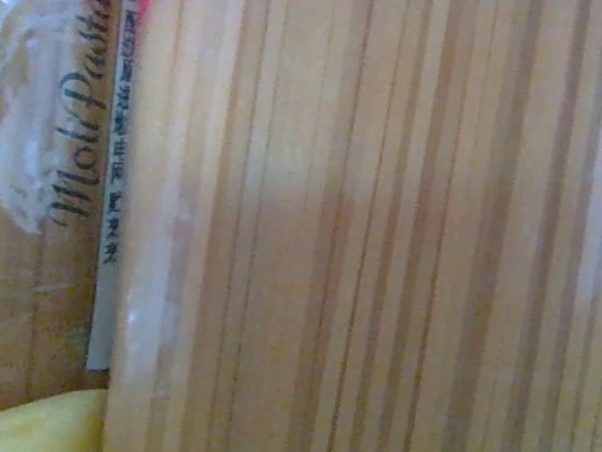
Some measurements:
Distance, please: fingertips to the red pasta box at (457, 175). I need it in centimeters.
about 4.3 cm
